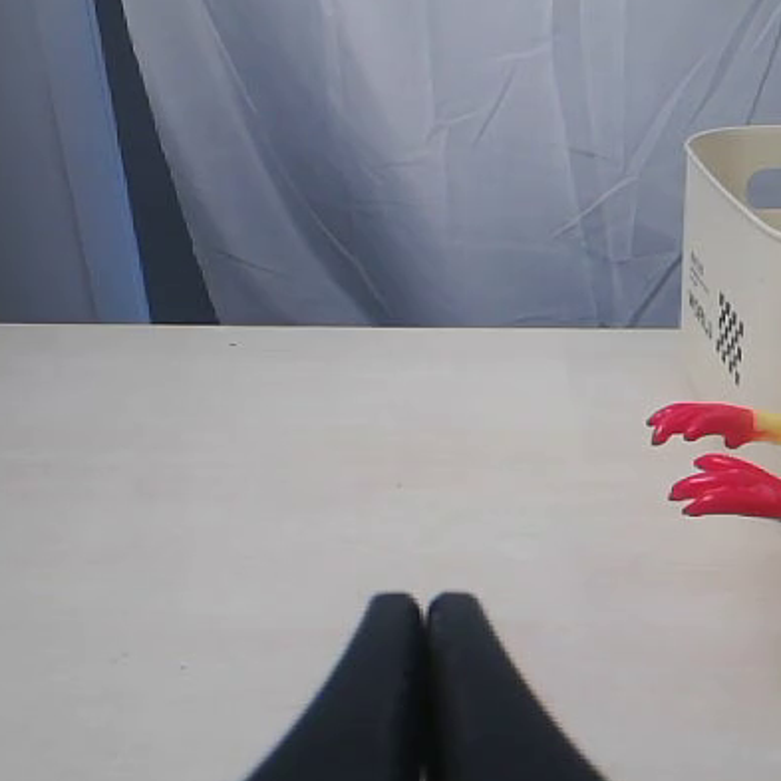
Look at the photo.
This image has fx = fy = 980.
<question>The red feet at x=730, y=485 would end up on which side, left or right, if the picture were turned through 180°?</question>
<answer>Left</answer>
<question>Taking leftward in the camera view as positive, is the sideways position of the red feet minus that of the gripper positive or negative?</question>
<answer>Negative</answer>
